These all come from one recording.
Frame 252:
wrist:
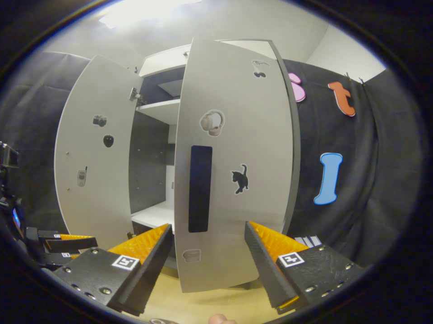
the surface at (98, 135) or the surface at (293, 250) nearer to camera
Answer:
the surface at (293, 250)
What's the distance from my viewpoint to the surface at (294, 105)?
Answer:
~309 mm
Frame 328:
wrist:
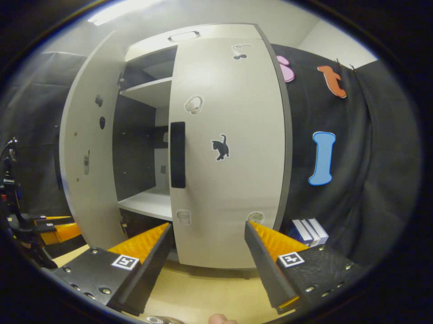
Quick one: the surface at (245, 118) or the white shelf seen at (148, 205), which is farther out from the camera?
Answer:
the white shelf seen at (148, 205)
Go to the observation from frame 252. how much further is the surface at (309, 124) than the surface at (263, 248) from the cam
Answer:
~527 mm
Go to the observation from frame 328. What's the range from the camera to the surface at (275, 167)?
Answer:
~296 mm
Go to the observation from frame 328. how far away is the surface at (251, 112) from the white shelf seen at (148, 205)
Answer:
~459 mm
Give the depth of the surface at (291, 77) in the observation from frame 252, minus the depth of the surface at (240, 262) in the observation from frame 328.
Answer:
318 mm
